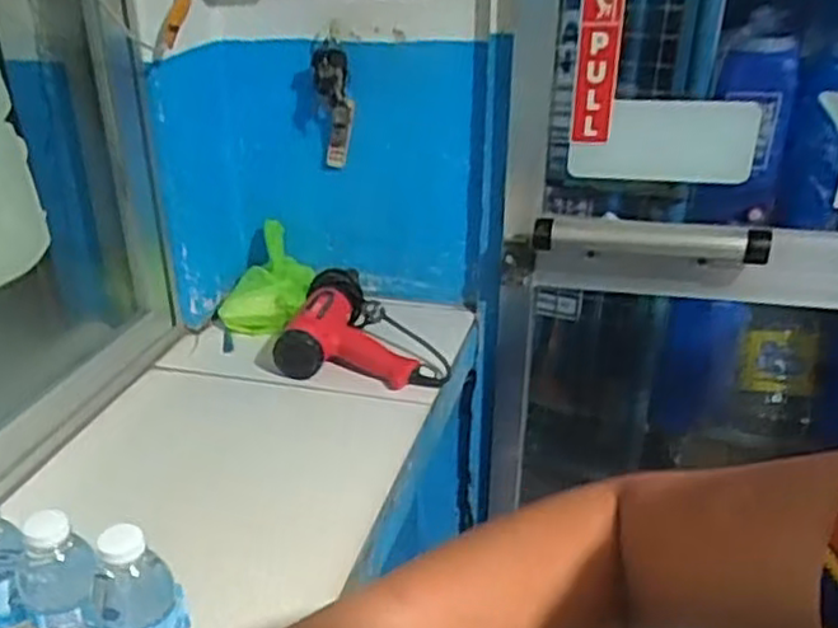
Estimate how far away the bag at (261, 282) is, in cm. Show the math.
Edges: (282, 224), (224, 329)
Actual size ~ 18.6 cm
Size in the image = sqrt((282 - 224)**2 + (329 - 224)**2) = 120 px
Focal length ~ 820 px
Distance = focal length * actual size / size in the image = 820 * 18.6 / 120 = 127.1 cm
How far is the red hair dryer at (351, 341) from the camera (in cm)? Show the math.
Edges: (271, 348), (450, 367)
Actual size ~ 25.4 cm
Size in the image = sqrt((450 - 271)**2 + (367 - 348)**2) = 180 px
Distance = focal length * actual size / size in the image = 820 * 25.4 / 180 = 115.7 cm
